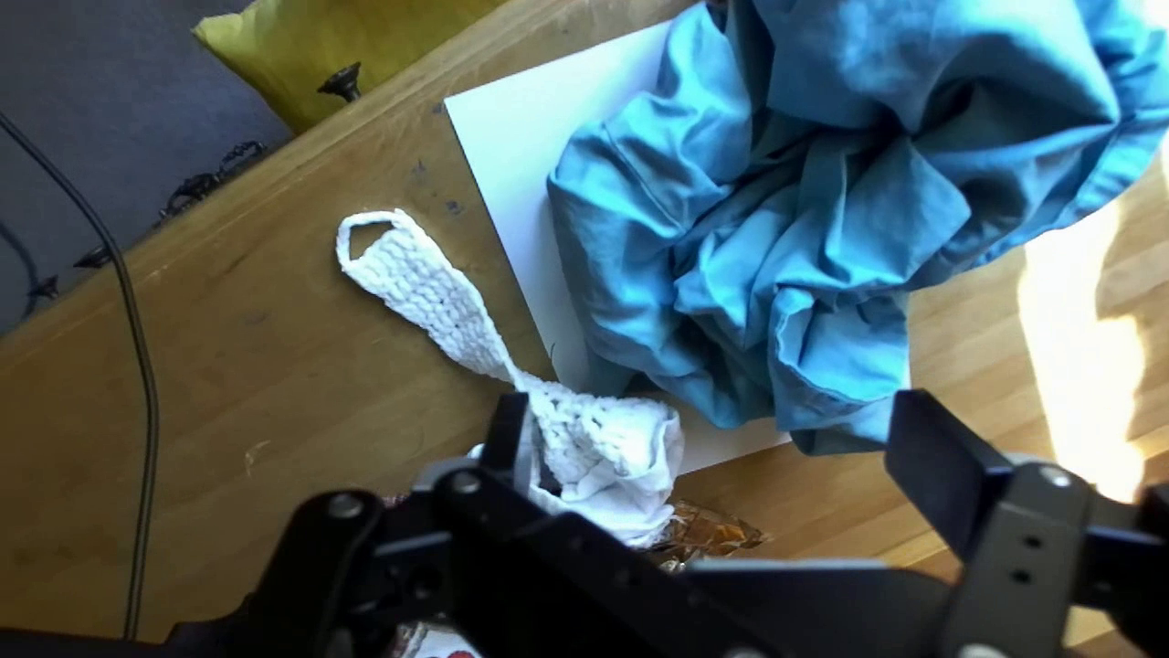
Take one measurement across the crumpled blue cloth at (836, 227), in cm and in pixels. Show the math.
Physical span: about 20.9 cm
Edges: (554, 227), (1065, 227)
Span in pixels = 1065 - 554 = 511 px
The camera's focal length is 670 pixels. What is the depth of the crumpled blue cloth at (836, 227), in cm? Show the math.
Depth = focal length * physical span / span in pixels = 670 * 20.9 / 511 = 27.4 cm
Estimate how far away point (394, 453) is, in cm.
43.2
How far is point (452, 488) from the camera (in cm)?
11.2
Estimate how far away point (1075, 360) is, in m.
0.447
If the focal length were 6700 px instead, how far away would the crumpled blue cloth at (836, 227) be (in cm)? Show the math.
Depth = focal length * physical span / span in pixels = 6700 * 20.9 / 511 = 274.0 cm
